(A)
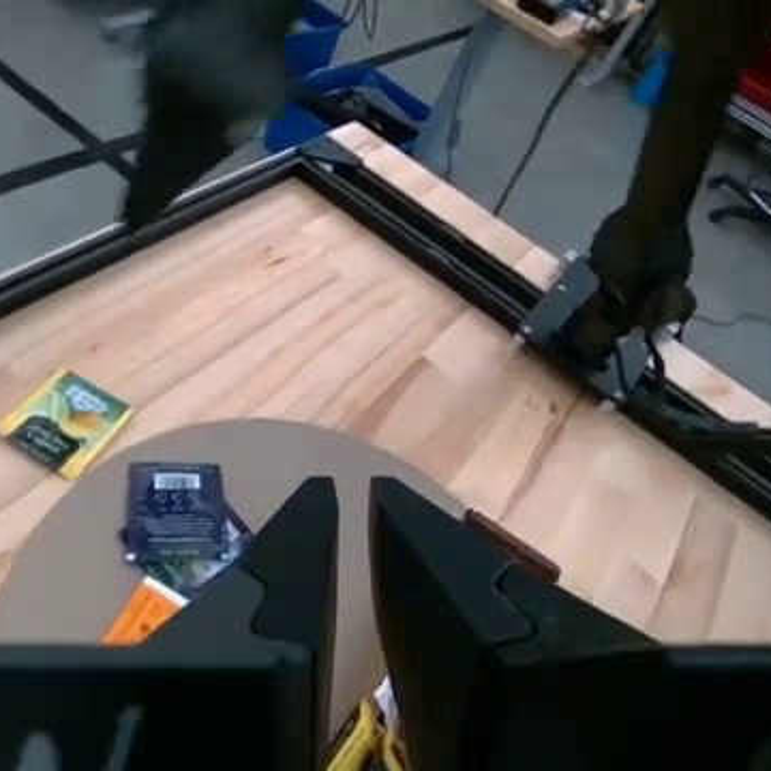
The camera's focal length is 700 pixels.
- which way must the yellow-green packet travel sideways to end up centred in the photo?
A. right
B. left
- A.
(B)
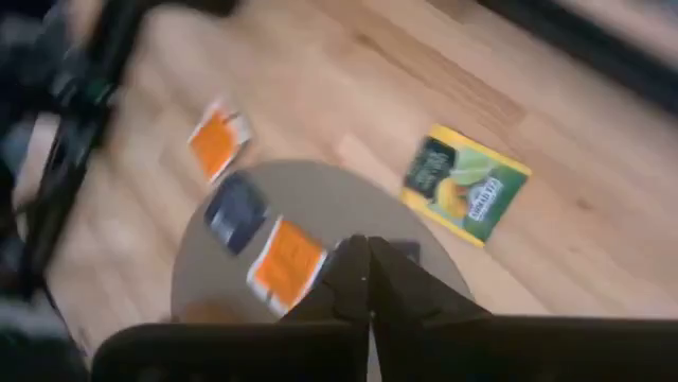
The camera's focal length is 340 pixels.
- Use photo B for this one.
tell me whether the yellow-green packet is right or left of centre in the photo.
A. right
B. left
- A.
